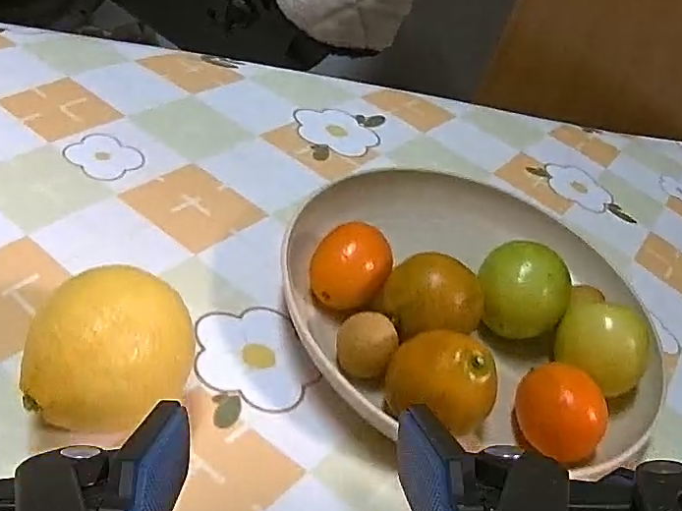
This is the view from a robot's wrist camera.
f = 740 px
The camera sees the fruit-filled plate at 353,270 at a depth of 32.0 cm.
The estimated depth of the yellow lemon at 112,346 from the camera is 23.2 cm.
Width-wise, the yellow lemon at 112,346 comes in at 5.7 cm.
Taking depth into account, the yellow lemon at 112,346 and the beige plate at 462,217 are 23.7 cm apart.
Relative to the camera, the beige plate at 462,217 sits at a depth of 40.5 cm.
